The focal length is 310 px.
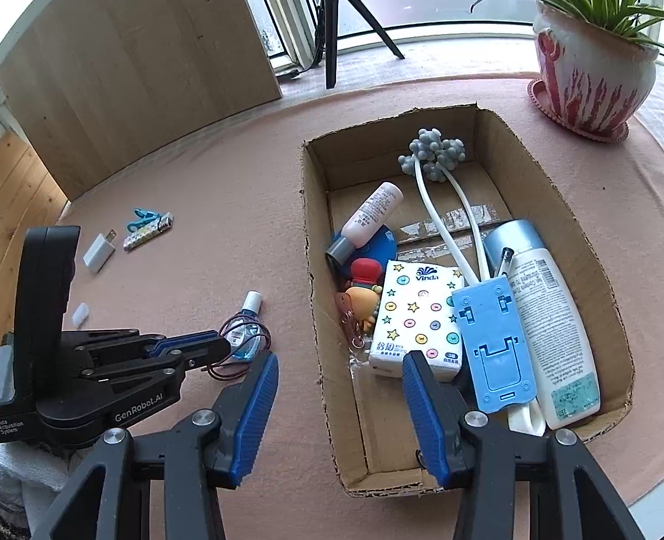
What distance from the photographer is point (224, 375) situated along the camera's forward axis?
0.232 m

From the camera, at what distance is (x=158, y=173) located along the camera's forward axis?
0.429 m

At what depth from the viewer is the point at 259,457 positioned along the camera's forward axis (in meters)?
0.193

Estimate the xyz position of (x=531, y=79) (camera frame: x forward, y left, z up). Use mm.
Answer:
(333, -294, 288)

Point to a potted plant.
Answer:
(592,72)

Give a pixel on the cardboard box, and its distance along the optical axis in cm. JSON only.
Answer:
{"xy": [317, 278], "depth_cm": 18.8}

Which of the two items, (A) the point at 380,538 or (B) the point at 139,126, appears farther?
(B) the point at 139,126

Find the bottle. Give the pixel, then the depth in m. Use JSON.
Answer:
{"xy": [246, 326], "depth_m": 0.238}

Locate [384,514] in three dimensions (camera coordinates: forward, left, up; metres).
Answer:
(0.154, -0.033, -0.157)

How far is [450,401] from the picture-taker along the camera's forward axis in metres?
0.082

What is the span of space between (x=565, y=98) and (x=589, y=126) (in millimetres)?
45

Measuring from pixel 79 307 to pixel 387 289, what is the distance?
0.389m

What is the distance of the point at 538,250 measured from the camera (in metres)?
0.177

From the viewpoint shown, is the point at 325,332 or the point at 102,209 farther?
the point at 102,209

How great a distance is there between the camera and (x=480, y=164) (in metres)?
0.263

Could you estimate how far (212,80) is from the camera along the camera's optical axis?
40.3 cm

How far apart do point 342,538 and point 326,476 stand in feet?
0.160

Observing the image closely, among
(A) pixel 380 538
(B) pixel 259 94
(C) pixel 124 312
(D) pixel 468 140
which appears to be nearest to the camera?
(A) pixel 380 538

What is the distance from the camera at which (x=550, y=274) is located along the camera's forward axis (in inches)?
6.51

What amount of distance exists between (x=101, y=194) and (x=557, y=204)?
2.246ft
